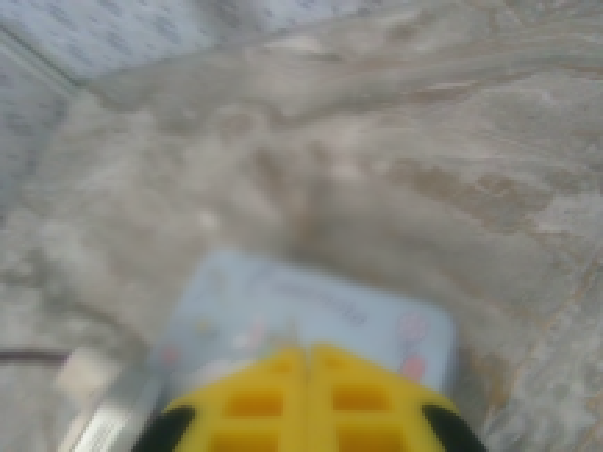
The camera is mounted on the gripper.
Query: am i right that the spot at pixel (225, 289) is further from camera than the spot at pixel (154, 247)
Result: no
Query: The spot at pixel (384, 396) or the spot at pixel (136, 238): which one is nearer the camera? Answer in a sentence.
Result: When the spot at pixel (384, 396) and the spot at pixel (136, 238) are compared by distance to the camera, the closer is the spot at pixel (384, 396).
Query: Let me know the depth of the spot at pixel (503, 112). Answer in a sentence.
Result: Measured from the camera, the spot at pixel (503, 112) is 29.2 cm away.
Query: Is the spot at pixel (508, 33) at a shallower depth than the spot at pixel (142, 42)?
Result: yes
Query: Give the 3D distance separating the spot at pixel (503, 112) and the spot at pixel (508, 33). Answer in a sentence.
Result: The estimated distance from the spot at pixel (508, 33) to the spot at pixel (503, 112) is 8.6 cm.
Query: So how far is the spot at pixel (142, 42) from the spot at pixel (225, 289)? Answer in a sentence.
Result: The distance from the spot at pixel (142, 42) to the spot at pixel (225, 289) is 52.1 cm.
